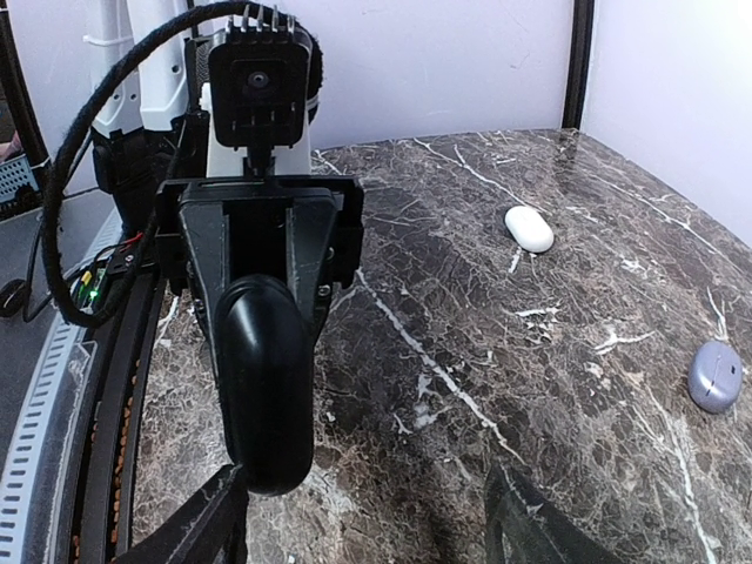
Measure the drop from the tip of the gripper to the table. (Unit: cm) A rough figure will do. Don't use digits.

Thirteen centimetres

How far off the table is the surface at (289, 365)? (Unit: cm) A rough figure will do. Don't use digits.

Fourteen centimetres

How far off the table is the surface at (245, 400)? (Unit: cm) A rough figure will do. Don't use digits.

Fourteen centimetres

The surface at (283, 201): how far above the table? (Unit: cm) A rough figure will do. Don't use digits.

Fifteen centimetres

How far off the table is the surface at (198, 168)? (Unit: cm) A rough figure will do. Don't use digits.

Thirteen centimetres

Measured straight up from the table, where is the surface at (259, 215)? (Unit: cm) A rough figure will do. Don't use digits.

Fourteen centimetres

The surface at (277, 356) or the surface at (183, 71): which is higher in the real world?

The surface at (183, 71)

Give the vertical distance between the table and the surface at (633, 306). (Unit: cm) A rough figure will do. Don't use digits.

Zero centimetres

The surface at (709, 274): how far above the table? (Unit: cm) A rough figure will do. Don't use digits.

Zero centimetres

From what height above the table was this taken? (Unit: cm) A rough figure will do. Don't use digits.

Twenty-two centimetres

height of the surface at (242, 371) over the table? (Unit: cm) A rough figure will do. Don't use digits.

Fourteen centimetres

